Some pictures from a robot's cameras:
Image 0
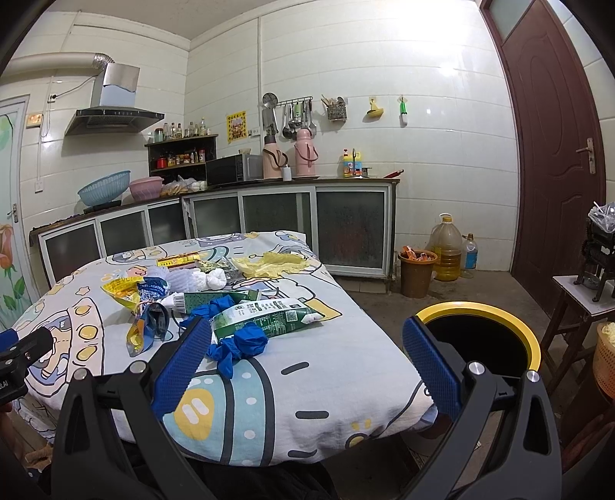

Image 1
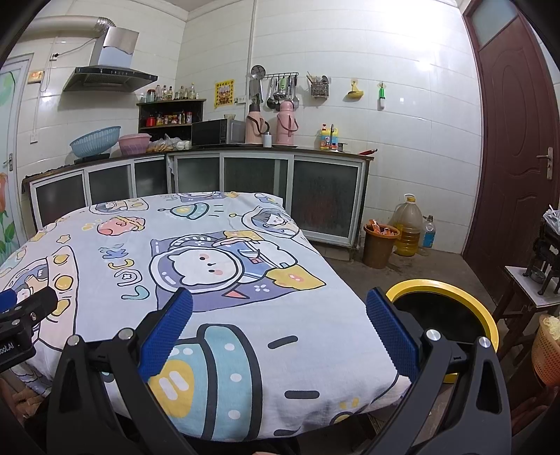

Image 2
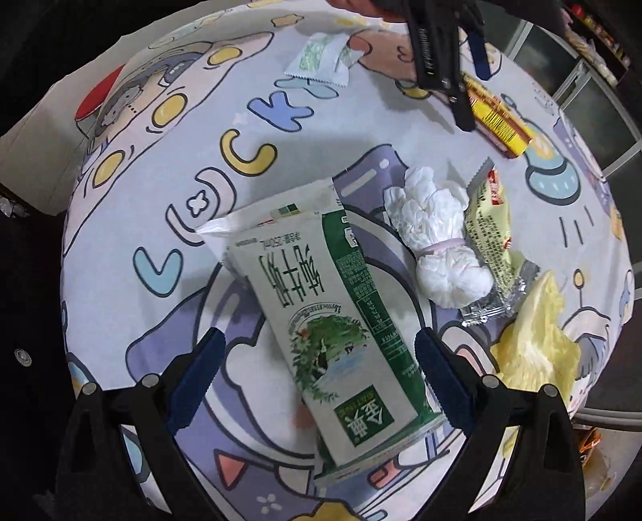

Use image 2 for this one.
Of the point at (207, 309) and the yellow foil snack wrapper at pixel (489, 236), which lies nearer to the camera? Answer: The yellow foil snack wrapper at pixel (489, 236).
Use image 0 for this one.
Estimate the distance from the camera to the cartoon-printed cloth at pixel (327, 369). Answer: 0.23 metres.
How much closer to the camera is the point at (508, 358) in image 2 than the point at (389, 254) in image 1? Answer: 1.26 metres.
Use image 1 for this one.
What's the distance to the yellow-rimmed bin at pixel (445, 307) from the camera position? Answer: 0.36 metres.
